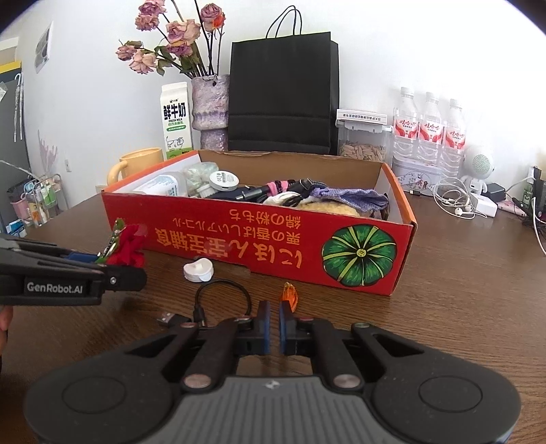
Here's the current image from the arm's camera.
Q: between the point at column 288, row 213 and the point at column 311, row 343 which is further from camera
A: Looks like the point at column 288, row 213.
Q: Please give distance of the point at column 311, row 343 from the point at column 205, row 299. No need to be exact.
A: That's roughly 5 in.
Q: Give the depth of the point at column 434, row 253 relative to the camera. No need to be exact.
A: 10 in or so.
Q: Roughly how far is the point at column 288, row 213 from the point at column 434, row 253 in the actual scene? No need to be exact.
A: ~8 in
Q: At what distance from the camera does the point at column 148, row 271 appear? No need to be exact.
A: About 9 in.
